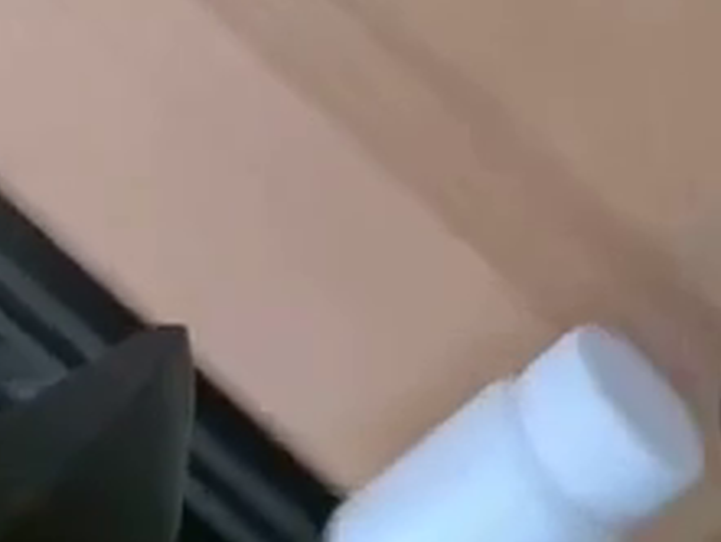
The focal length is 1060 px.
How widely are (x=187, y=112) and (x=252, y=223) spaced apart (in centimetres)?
2.7

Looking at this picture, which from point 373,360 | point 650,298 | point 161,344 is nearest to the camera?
point 161,344

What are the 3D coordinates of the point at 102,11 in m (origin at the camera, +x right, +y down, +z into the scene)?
(-0.054, -0.055, 0.220)

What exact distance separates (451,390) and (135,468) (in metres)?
0.153

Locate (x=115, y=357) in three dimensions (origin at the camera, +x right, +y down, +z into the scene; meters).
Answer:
(-0.021, 0.007, 0.092)

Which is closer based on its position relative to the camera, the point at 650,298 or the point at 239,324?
the point at 650,298

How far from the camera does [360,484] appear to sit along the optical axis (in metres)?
0.248

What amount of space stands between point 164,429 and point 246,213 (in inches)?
5.46

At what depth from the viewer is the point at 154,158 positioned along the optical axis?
23.0 cm

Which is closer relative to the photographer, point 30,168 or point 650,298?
point 650,298

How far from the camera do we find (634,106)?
200mm

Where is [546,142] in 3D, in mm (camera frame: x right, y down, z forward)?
(36, -25, 207)

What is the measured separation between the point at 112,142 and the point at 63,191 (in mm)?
18

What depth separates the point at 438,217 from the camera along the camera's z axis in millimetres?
218

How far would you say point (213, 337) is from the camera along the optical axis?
0.797 ft

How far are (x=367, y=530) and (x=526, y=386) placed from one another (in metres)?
0.044

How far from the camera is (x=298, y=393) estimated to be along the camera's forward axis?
24.3 centimetres

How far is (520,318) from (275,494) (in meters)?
0.073

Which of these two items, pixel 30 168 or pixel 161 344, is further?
pixel 30 168

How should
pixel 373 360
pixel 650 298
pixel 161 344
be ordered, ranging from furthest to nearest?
pixel 373 360
pixel 650 298
pixel 161 344

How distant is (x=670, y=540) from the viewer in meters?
0.233

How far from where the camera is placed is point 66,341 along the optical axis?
9.61 inches

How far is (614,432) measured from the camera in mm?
179
